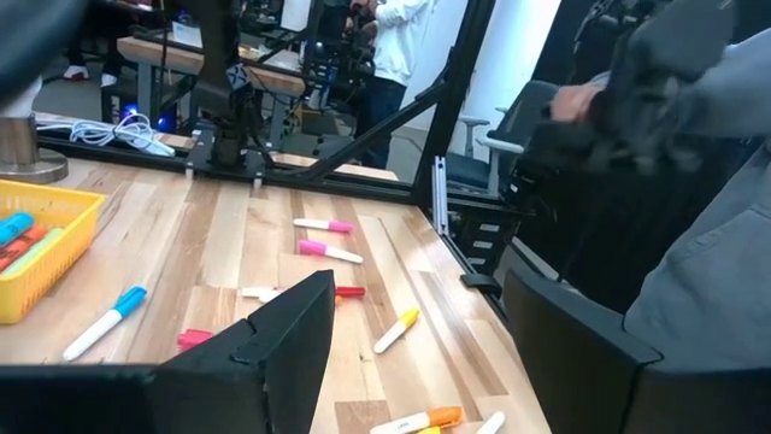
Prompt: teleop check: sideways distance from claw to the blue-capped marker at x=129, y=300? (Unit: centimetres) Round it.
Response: left: 25 centimetres

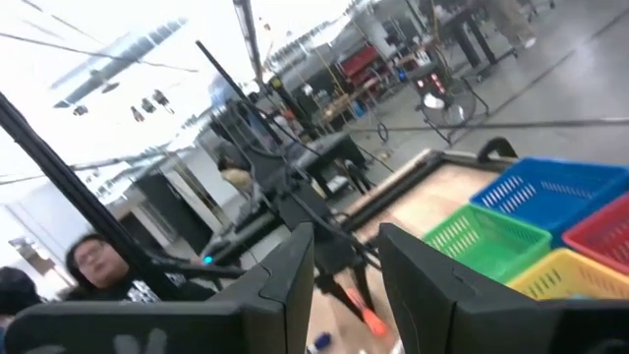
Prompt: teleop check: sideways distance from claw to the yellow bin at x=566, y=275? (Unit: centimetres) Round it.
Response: right: 23 centimetres

